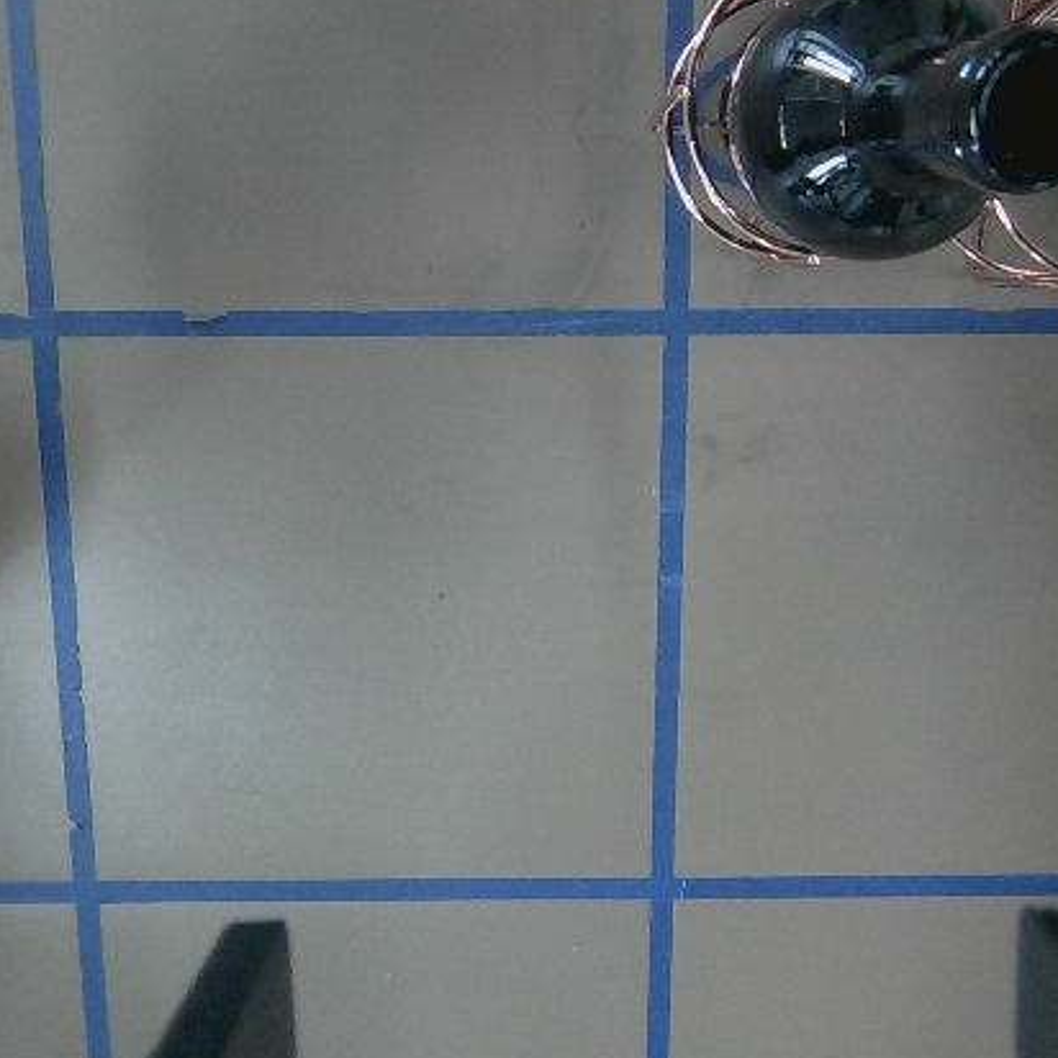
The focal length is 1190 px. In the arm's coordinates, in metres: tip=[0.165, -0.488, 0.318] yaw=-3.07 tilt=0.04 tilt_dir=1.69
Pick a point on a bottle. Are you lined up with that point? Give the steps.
Bottle: pixel (887, 104)
Spot straight below the gripper: (588, 537)
Error right in the image: about 0.060 m
Error up in the image: about 0.129 m
Image right, in the arm's axes = (cos(yaw), sin(yaw)) = (cos(-3.07), sin(-3.07)) = (-0.997, -0.072)
Image up, in the arm's axes = (-sin(yaw), cos(yaw)) = (0.072, -0.997)
Move = error right * image right + error up * image up = 0.060 * (-0.997, -0.072) + 0.129 * (0.072, -0.997) = (-0.051, -0.133) m
Target = tip + move = (0.165, -0.488) + (-0.051, -0.133) = (0.114, -0.621) m
Distance to move = sqrt((-0.051)^2 + (-0.133)^2) = 0.142 m
Lined up (within 0.02 m)? 0.142 >= 0.02, so no
